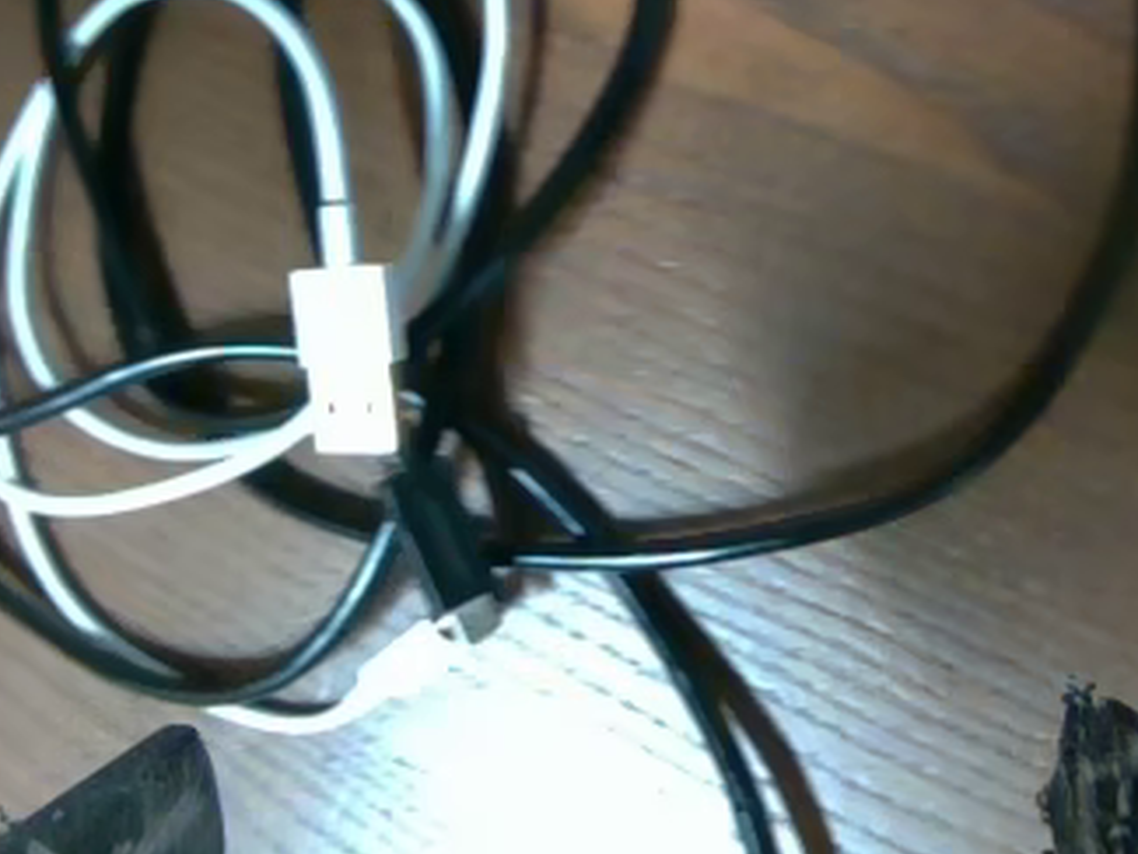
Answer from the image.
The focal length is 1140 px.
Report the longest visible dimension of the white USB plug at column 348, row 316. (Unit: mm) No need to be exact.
26 millimeters

